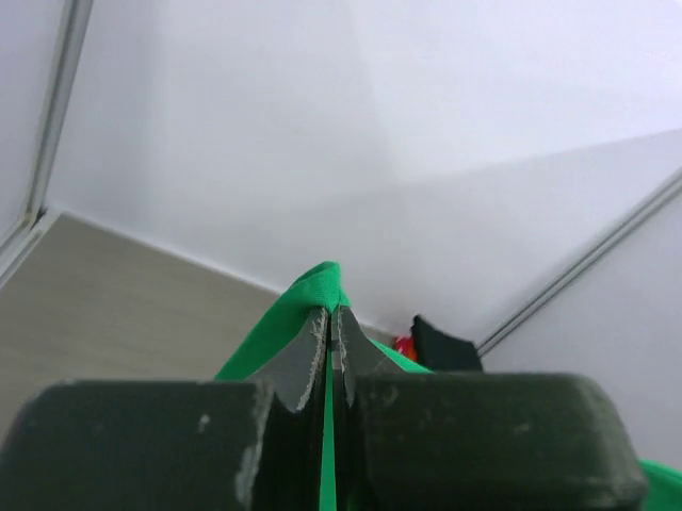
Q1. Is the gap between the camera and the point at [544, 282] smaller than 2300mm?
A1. Yes.

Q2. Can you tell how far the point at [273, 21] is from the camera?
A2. 694mm.

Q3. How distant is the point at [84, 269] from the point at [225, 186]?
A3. 309mm.

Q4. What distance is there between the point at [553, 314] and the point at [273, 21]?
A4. 975mm.

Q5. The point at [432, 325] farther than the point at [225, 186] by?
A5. 246mm.

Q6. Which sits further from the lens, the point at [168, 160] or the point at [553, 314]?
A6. The point at [553, 314].

